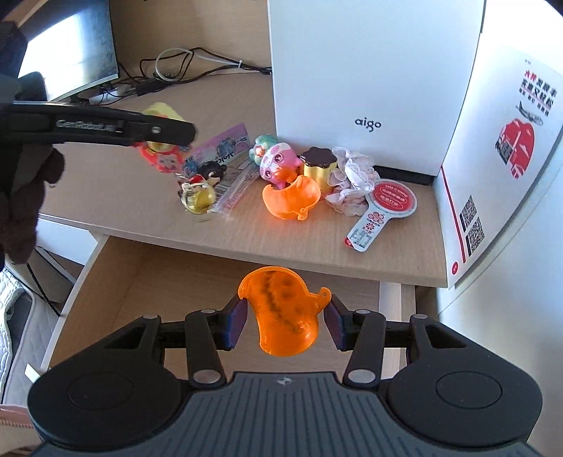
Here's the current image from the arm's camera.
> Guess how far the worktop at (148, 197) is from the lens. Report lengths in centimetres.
30.4
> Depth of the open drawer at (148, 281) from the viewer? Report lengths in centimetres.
36.8
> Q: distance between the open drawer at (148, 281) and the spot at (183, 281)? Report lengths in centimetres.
6.2
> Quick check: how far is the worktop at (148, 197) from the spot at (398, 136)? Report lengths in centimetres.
30.7
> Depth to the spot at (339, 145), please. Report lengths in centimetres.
27.6
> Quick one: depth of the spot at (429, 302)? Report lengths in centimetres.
25.7
